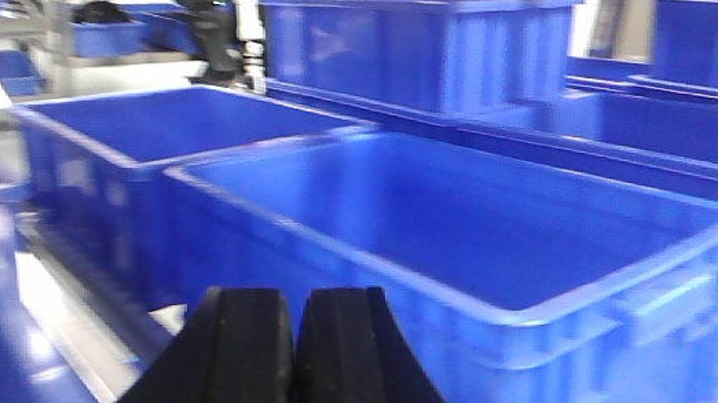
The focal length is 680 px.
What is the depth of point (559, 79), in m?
1.055
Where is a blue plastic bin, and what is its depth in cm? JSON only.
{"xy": [435, 52], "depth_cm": 91.3}
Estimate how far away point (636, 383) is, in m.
0.467
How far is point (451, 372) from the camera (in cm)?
40.8
